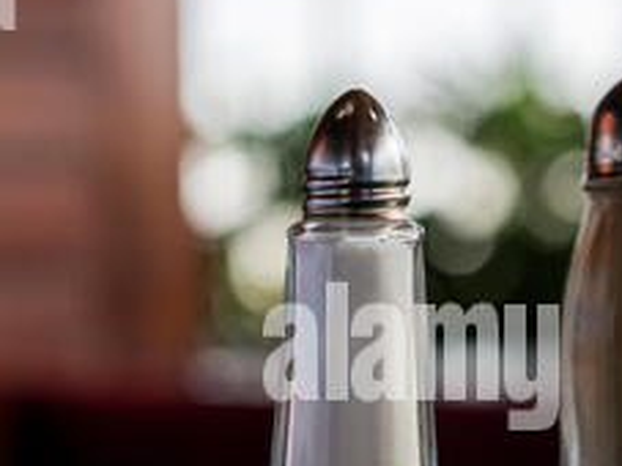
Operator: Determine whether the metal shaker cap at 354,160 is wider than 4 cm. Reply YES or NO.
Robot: NO
